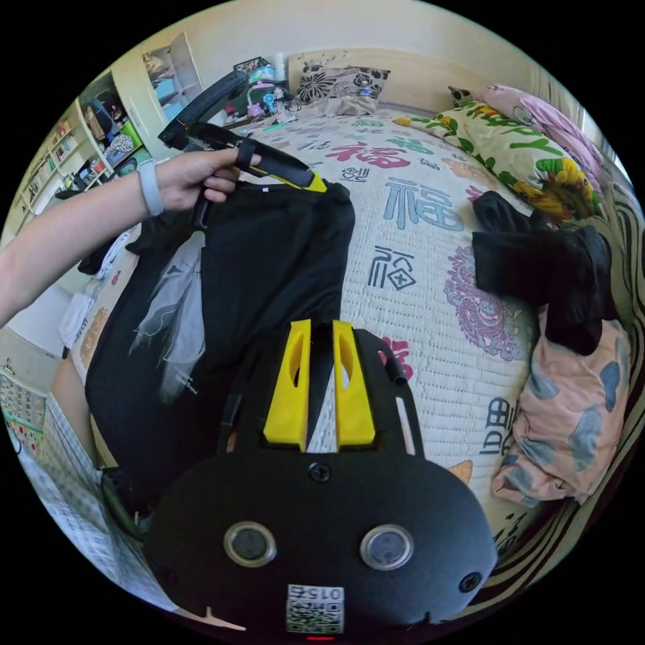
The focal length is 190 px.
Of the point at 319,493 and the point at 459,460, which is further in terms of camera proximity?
the point at 459,460

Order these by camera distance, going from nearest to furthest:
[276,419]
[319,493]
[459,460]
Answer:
[319,493] → [276,419] → [459,460]

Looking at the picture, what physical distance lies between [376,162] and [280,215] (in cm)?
25.8

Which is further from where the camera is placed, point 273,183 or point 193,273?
point 273,183

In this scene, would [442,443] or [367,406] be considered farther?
[442,443]

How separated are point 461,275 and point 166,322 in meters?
0.374

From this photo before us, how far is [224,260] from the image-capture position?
0.696 ft

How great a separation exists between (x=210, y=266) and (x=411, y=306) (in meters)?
0.244

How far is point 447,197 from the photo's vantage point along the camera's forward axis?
0.241m

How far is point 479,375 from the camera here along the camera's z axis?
0.479 feet

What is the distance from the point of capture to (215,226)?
0.798 ft

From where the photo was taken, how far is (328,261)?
0.193m

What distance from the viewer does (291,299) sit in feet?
0.604

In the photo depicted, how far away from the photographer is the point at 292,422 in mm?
63

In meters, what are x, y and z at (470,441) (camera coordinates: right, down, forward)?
(0.137, 0.106, 0.125)

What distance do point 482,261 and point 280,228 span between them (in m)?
0.265

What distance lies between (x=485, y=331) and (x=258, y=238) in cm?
29.0

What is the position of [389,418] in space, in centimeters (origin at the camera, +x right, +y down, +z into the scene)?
(2.5, 3.4, 6.4)

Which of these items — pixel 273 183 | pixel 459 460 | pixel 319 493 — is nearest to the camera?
pixel 319 493

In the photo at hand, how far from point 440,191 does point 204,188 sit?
1.217ft

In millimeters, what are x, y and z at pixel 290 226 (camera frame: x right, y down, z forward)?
(-43, -131, 218)

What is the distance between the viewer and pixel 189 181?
13.8cm

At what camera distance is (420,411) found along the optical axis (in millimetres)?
140
